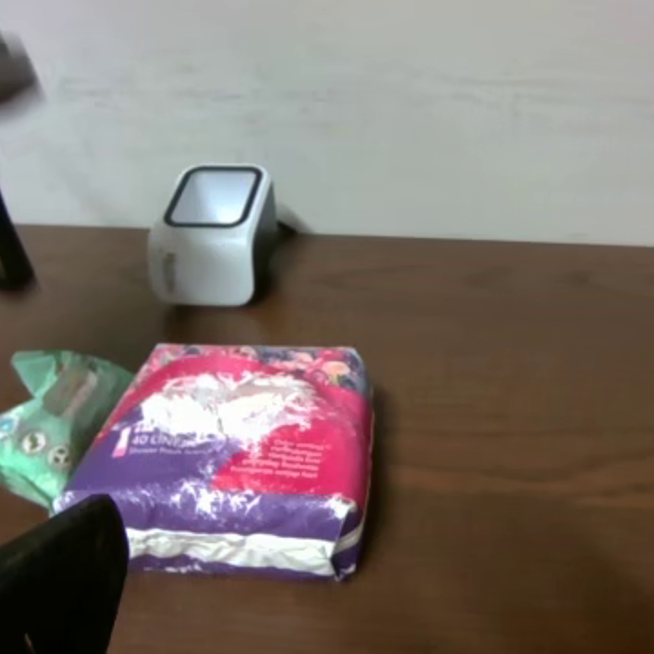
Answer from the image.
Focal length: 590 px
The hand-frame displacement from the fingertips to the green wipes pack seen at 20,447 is 19.3cm to the left, 10.5cm down and 16.5cm forward.
